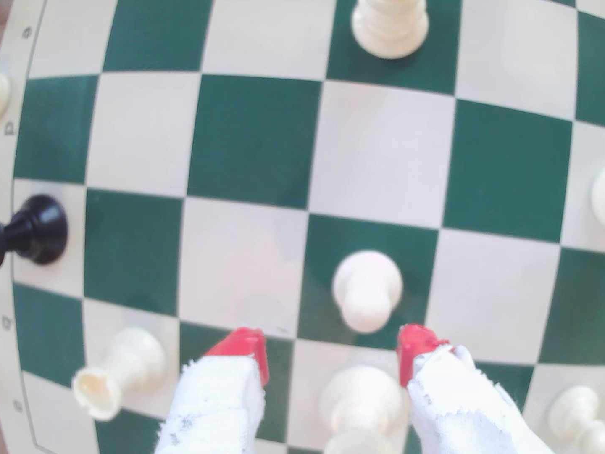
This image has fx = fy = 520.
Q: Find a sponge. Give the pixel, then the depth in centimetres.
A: I can't find the sponge in this picture.
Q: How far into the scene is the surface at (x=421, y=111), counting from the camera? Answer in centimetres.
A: 13.8 cm.
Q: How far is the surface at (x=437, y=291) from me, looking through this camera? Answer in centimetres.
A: 14.3 cm.
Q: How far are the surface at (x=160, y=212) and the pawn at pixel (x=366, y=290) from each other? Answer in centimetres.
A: 6.7 cm.
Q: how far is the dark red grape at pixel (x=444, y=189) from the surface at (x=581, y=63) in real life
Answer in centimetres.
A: There isn't a dark red grape in this view.
